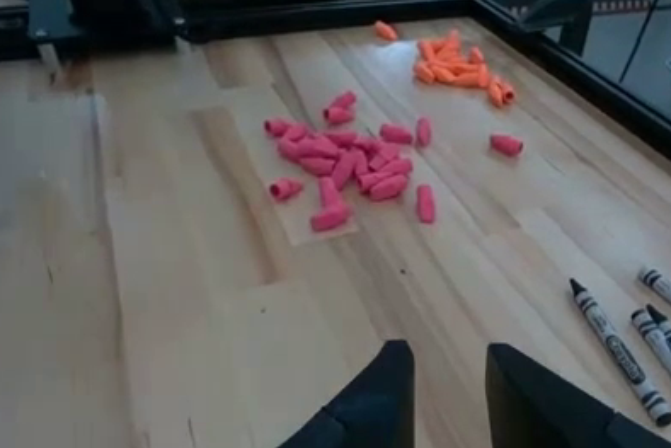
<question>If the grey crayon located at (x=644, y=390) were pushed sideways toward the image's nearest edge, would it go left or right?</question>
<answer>Right</answer>
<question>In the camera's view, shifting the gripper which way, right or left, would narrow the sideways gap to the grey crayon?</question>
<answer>Right</answer>
